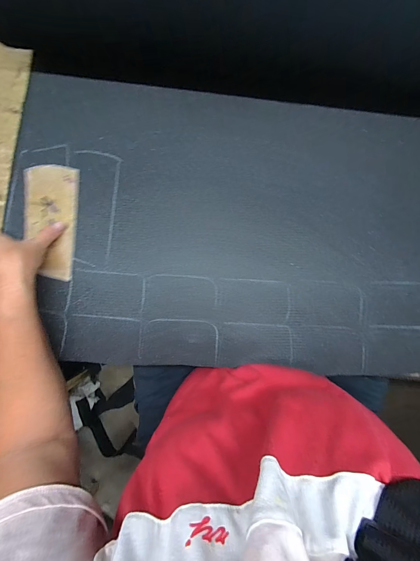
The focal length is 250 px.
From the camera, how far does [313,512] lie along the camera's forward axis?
0.538 feet

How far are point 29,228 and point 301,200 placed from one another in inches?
16.14

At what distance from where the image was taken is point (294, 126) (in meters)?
0.392

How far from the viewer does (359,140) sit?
0.391m

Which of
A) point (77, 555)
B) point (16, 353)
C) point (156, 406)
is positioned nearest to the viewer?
point (77, 555)

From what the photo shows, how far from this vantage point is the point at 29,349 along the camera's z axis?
29.0 centimetres

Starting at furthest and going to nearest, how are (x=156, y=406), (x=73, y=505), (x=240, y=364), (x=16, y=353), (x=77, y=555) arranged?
(x=156, y=406) → (x=240, y=364) → (x=16, y=353) → (x=73, y=505) → (x=77, y=555)

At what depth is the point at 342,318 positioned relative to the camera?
374 mm

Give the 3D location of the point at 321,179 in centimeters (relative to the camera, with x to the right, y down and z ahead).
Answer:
(17.2, -15.5, 38.9)

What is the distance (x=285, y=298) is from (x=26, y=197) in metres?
0.416

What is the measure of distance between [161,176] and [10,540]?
1.331 ft

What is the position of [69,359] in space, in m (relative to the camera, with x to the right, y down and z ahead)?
(-0.200, 0.112, 0.360)

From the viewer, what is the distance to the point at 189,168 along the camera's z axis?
388 millimetres

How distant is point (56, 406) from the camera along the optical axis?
11.59 inches

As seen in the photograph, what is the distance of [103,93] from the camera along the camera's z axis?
394mm

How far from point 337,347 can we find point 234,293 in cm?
17.1

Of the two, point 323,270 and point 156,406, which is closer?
point 323,270

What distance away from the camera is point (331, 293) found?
0.376 metres

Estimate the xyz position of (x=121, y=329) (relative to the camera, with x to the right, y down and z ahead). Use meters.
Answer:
(-0.129, 0.072, 0.367)

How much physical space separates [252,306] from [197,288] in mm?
86

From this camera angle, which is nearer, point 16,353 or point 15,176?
point 16,353

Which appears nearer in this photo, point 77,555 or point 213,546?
point 213,546

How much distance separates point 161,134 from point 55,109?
167 millimetres
